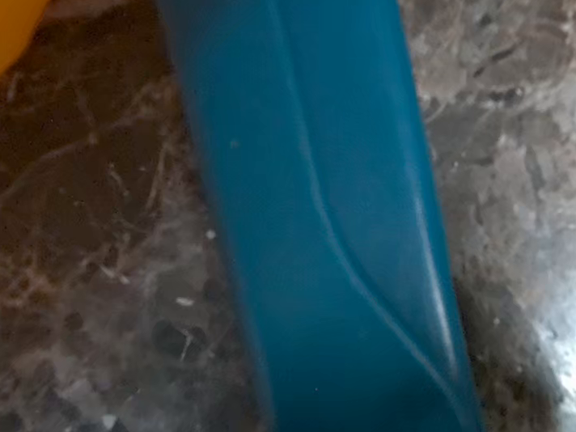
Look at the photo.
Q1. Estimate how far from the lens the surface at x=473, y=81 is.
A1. Looks like 9.5 centimetres.

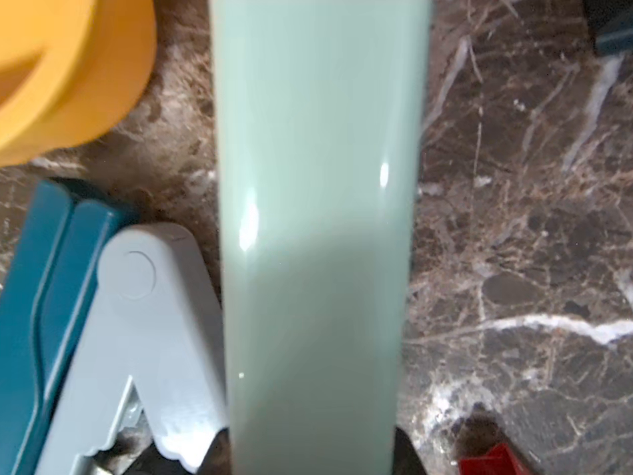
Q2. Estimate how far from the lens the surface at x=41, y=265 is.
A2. Looks like 16.7 centimetres.

